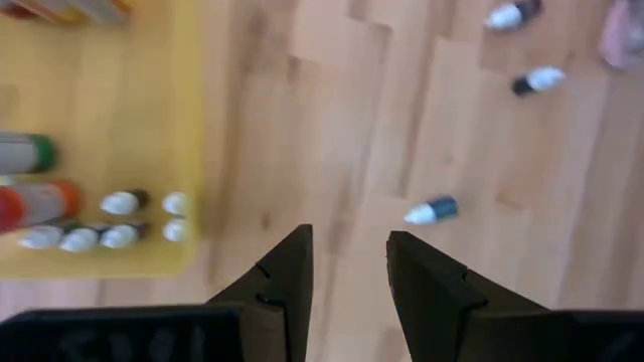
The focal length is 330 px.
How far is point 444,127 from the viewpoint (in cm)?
31.0

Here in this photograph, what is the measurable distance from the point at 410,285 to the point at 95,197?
0.311 meters

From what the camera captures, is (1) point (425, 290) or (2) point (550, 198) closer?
(1) point (425, 290)

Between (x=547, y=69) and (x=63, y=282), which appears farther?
(x=63, y=282)

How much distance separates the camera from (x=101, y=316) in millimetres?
34

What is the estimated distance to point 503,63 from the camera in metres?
0.309

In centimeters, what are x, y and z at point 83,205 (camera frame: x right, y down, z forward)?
(-21.9, 1.9, 29.2)

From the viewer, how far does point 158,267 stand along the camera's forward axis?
294 millimetres

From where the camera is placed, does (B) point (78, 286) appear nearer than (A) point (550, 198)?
Yes

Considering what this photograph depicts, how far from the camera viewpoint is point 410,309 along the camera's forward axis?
3.41 inches

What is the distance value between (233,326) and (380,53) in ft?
0.999

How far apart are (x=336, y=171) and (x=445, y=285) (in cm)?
24.1

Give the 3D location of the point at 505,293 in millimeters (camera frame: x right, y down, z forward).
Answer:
(36, 22, 65)

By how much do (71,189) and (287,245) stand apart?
0.944ft

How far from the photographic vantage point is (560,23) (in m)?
0.309

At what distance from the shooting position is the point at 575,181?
1.061ft

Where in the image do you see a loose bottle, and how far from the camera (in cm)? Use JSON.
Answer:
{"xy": [433, 210], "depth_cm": 29.9}

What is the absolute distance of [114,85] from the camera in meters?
0.287
